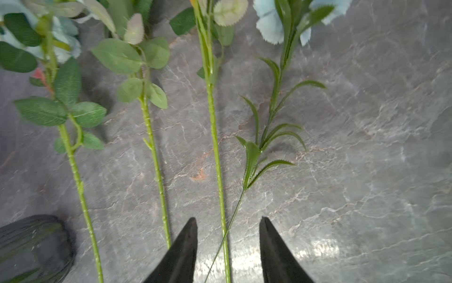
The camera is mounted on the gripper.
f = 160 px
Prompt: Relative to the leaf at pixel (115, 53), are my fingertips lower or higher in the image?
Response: Lower.

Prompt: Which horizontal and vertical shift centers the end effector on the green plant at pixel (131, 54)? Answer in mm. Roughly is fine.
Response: Left by 101mm, up by 87mm.

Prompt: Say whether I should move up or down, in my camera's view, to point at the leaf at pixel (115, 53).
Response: Up.

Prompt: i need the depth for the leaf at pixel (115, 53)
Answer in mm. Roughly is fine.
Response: About 154mm.

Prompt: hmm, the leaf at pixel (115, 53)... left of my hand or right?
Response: Left.

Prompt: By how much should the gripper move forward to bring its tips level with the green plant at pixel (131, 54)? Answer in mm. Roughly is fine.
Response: About 119mm.

